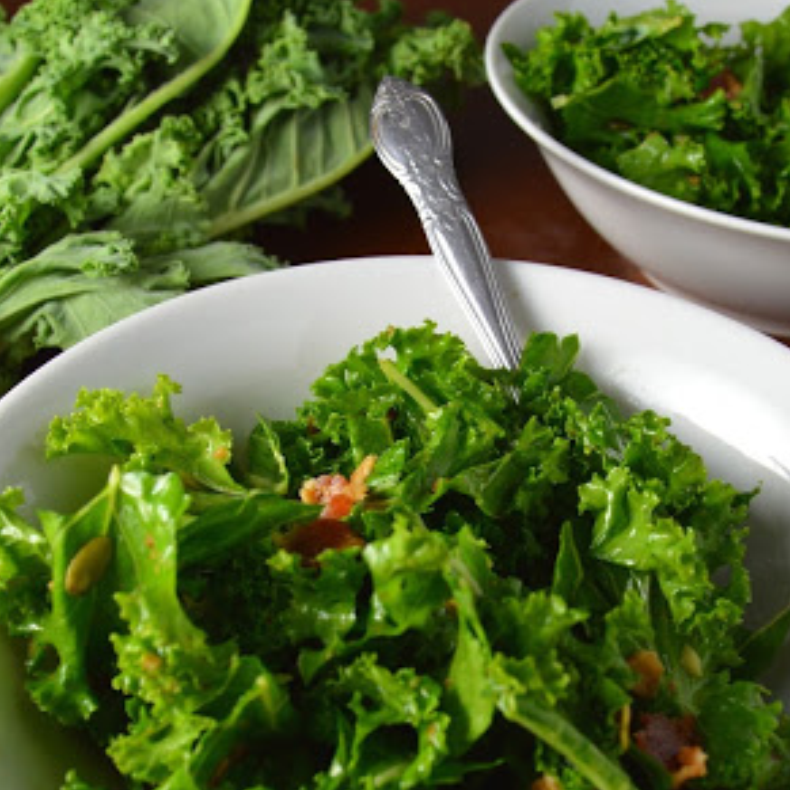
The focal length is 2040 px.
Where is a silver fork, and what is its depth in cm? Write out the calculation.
Location: (443, 207)
Edges: (386, 80), (511, 365)
Apparent span = sqrt((511 - 386)**2 + (365 - 80)**2) = 311 px
Physical span ~ 6.5 cm
Depth = focal length * physical span / apparent span = 2040 * 6.5 / 311 = 42.6 cm
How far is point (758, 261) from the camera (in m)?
0.436
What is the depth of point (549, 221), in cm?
51.2
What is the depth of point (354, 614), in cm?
32.6
